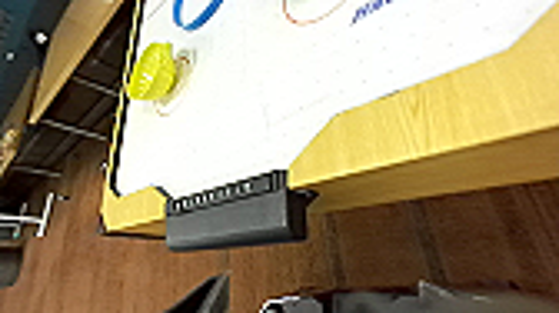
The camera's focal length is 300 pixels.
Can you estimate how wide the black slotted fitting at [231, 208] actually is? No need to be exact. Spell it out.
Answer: sixty-nine millimetres
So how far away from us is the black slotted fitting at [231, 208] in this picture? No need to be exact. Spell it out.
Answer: three hundred forty-two millimetres
